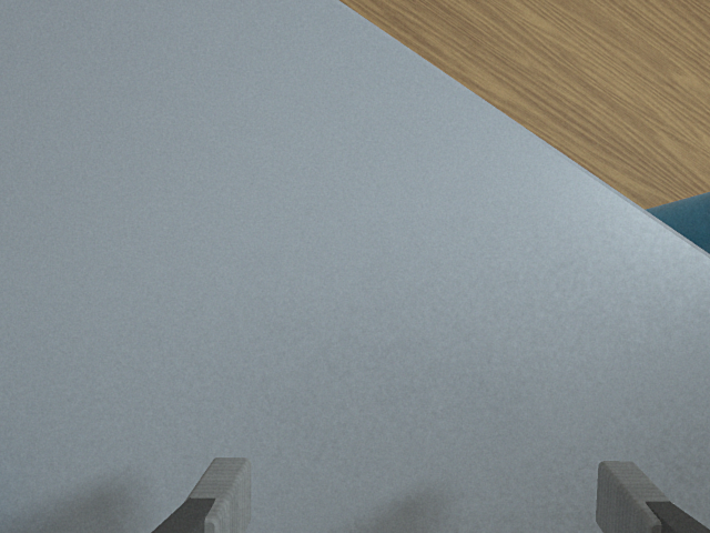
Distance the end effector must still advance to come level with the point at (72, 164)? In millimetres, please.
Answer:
45
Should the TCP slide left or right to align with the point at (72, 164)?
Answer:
left
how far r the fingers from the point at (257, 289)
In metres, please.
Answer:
0.078
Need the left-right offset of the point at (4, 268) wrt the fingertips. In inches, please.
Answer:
4.7 left
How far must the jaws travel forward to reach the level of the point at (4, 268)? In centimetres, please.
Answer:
3.9
